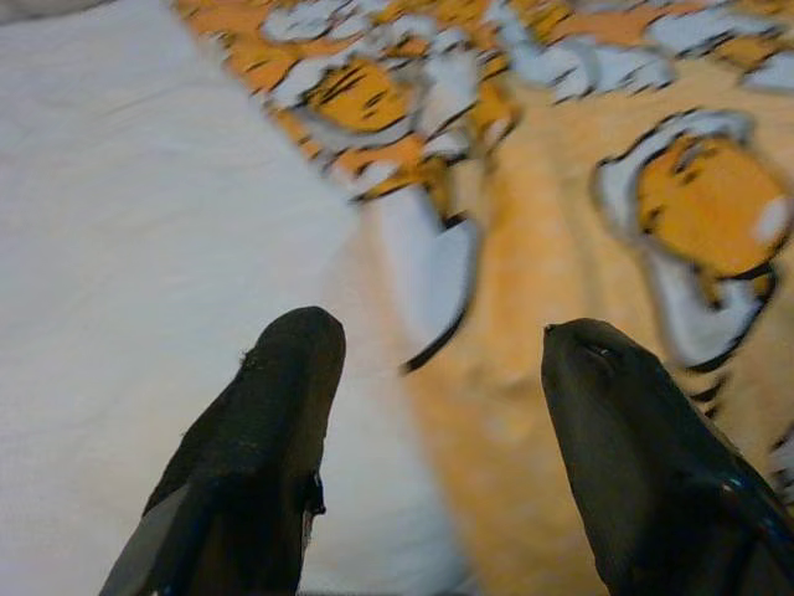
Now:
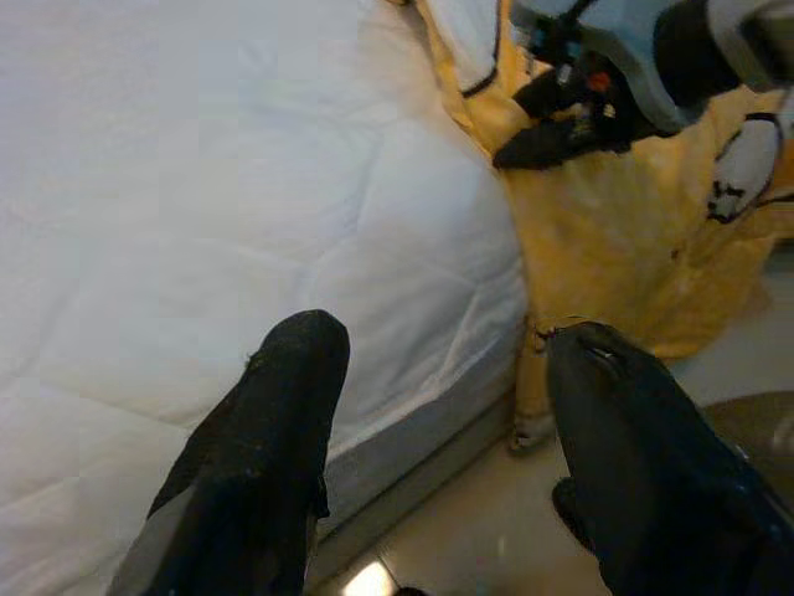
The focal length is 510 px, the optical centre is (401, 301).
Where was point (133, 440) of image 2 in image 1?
out of view
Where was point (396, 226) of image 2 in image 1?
hidden
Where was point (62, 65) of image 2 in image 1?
[63, 276]
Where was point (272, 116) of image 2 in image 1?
[216, 359]
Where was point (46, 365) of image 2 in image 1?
out of view
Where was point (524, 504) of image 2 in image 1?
out of view
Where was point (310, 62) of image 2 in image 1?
[279, 297]
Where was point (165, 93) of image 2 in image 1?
[131, 318]
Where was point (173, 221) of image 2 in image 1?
[63, 482]
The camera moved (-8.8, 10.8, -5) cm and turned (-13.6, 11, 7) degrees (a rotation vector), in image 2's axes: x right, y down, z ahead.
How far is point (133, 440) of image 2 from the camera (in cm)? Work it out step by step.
Same point in image 1: out of view, so can't triangulate
Estimated depth ~ 26.3 cm
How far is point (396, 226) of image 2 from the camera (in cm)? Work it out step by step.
Same point in image 1: hidden, so can't triangulate
Estimated depth ~ 32.0 cm
